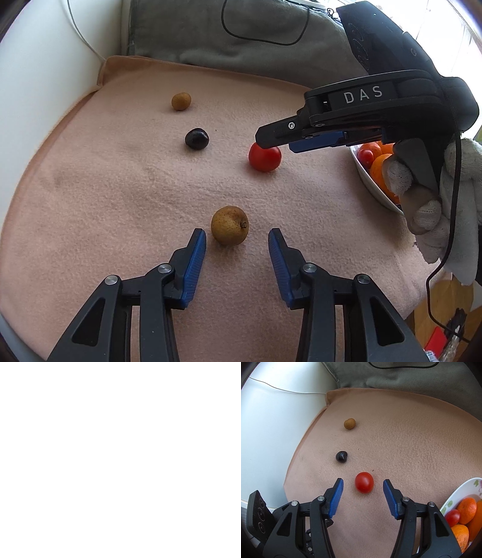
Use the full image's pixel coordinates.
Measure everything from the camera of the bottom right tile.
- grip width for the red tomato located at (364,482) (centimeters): 3
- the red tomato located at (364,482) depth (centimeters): 13
